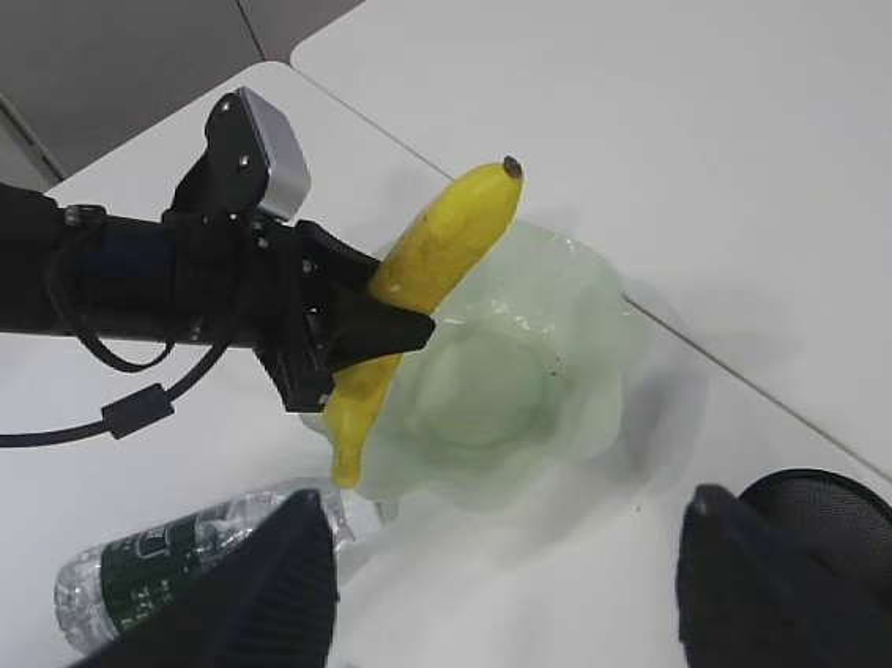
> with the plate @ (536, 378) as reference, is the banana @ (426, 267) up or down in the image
Up.
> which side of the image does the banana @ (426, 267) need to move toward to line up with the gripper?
Right.
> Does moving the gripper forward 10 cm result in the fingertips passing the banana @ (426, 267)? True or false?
False.
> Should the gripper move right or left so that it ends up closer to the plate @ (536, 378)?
Right.
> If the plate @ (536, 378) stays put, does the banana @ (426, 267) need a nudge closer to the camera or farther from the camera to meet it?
Farther.
